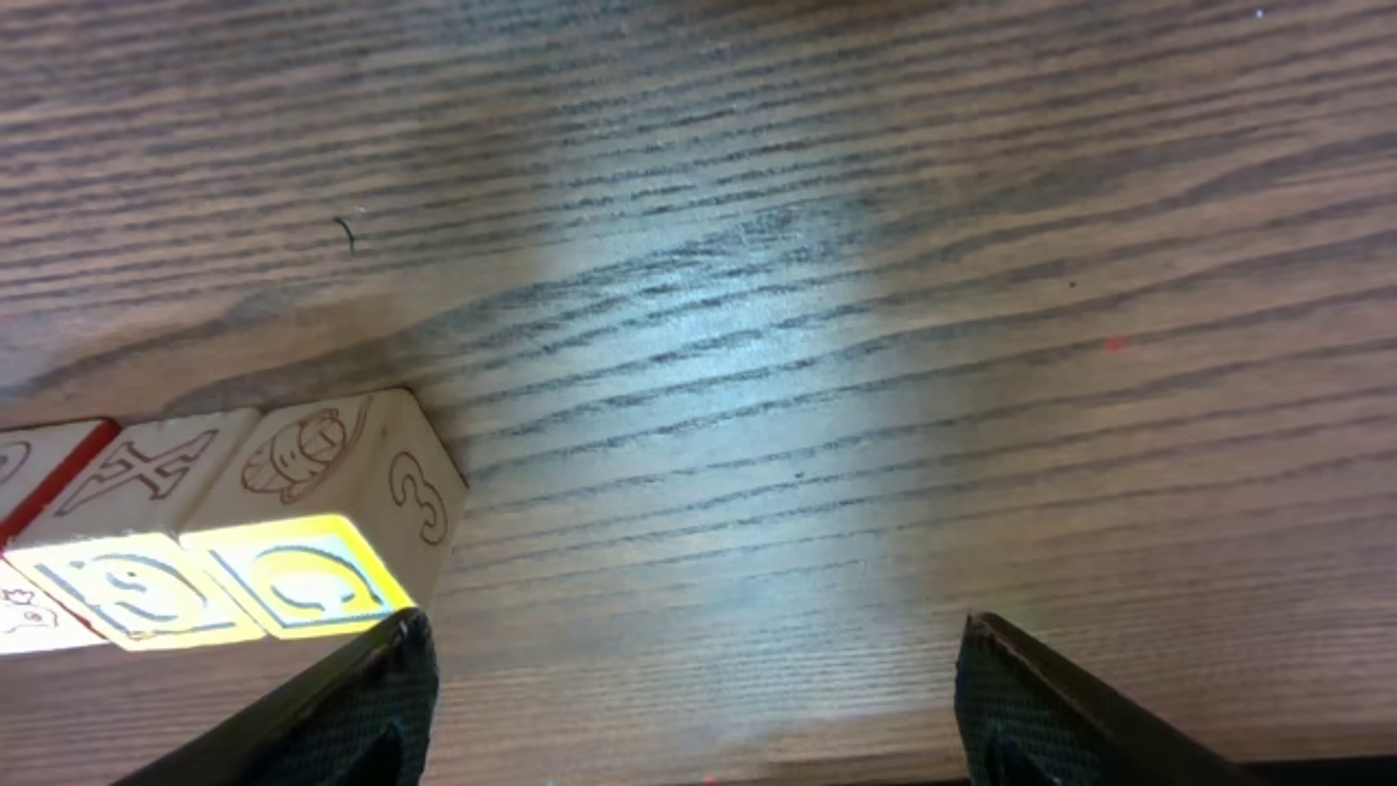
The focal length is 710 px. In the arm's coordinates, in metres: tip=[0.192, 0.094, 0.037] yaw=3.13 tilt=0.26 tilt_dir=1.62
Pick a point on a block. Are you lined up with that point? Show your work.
Block: pixel (321, 525)
Going straight down, the gripper lands at: (689, 413)
Error right in the image ≈ -0.056 m
Error up in the image ≈ 0.002 m
Image right, in the arm's axes = (cos(yaw), sin(yaw)) = (cos(3.13), sin(3.13)) = (-1.000, 0.012)
Image up, in the arm's axes = (-sin(yaw), cos(yaw)) = (-0.012, -1.000)
Move = error right · image right + error up · image up = -0.056 · (-1.000, 0.012) + 0.002 · (-0.012, -1.000) = (0.056, -0.003) m
Target = tip + move = (0.192, 0.094) + (0.056, -0.003) = (0.248, 0.091) m
Length of the move = √(0.056² + (-0.003)²) = 0.056 m
Lined up (within 0.02 m)? 0.056 ≥ 0.02, so no
